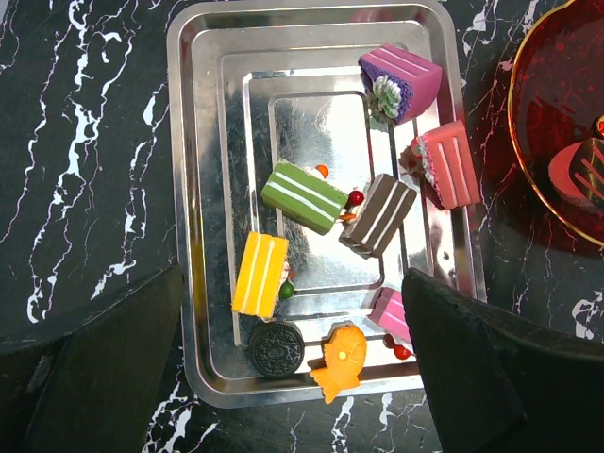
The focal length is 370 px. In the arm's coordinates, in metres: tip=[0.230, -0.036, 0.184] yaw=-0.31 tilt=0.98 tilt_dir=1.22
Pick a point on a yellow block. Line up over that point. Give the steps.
Yellow block: at (265, 252)
Spot straight below the gripper: (281, 271)
Gap right in the picture ≈ -0.012 m
Gap up in the picture ≈ 0.016 m
Picture right, in the arm's axes = (cos(yaw), sin(yaw)) = (cos(-0.31), sin(-0.31)) = (0.952, -0.305)
Picture up, in the arm's axes = (-sin(yaw), cos(yaw)) = (0.305, 0.952)
Move = gap right * picture right + gap up * picture up = -0.012 * (0.952, -0.305) + 0.016 * (0.305, 0.952) = (-0.007, 0.019) m
Target = tip + move = (0.230, -0.036) + (-0.007, 0.019) = (0.223, -0.017) m
Length of the move = sqrt((-0.007)^2 + 0.019^2) = 0.02025 m
Lined up before moving (within 0.02 m)? 0.02025 >= 0.02, so no
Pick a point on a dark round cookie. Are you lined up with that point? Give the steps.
Dark round cookie: at (276, 343)
Spot straight below the gripper: (281, 271)
Gap right in the picture ≈ -0.004 m
Gap up in the picture ≈ -0.058 m
Picture right, in the arm's axes = (cos(yaw), sin(yaw)) = (cos(-0.31), sin(-0.31)) = (0.952, -0.305)
Picture up, in the arm's axes = (-sin(yaw), cos(yaw)) = (0.305, 0.952)
Move = gap right * picture right + gap up * picture up = -0.004 * (0.952, -0.305) + (-0.058) * (0.305, 0.952) = (-0.021, -0.054) m
Target = tip + move = (0.230, -0.036) + (-0.021, -0.054) = (0.209, -0.090) m
Length of the move = sqrt((-0.021)^2 + (-0.054)^2) = 0.058 m
Lined up (within 0.02 m)? 0.058 >= 0.02, so no
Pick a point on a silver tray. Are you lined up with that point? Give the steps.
Silver tray: at (267, 87)
Spot straight below the gripper: (281, 271)
Gap right in the picture ≈ -0.014 m
Gap up in the picture ≈ 0.165 m
Picture right, in the arm's axes = (cos(yaw), sin(yaw)) = (cos(-0.31), sin(-0.31)) = (0.952, -0.305)
Picture up, in the arm's axes = (-sin(yaw), cos(yaw)) = (0.305, 0.952)
Move = gap right * picture right + gap up * picture up = -0.014 * (0.952, -0.305) + 0.165 * (0.305, 0.952) = (0.037, 0.161) m
Target = tip + move = (0.230, -0.036) + (0.037, 0.161) = (0.267, 0.125) m
Length of the move = sqrt(0.037^2 + 0.161^2) = 0.165 m
Lined up (within 0.02 m)? 0.165 >= 0.02, so no
